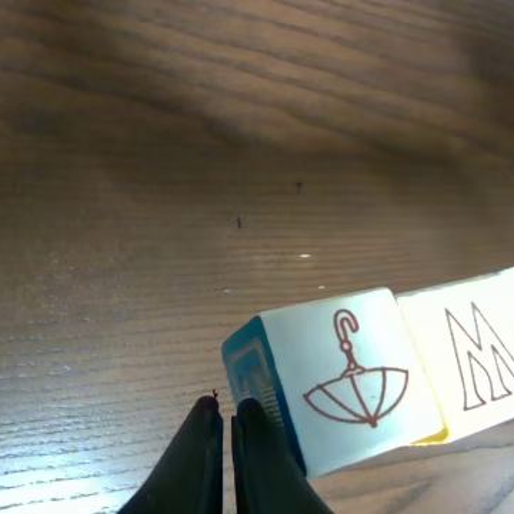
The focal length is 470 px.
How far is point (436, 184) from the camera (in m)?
0.268
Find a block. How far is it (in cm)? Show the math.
Location: (320, 357)
Opposite edges: (301, 304), (356, 461)
Apparent size = √((356 − 301)² + (461 − 304)²) = 166 px
True size ≈ 3.1 cm
Depth = focal length × true size / apparent size = 470 × 3.1 / 166 = 8.8 cm
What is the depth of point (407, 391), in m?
0.091
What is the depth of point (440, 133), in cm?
27.1
